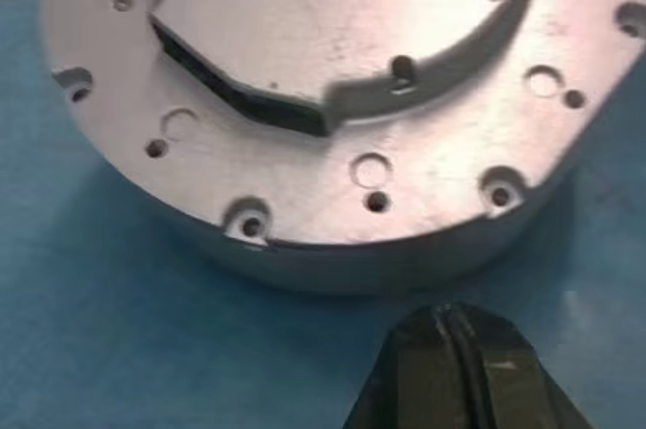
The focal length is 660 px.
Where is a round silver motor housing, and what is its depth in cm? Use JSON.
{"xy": [350, 65], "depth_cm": 8.9}
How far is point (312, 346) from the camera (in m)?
0.106
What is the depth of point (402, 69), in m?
0.091
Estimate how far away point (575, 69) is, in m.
0.095
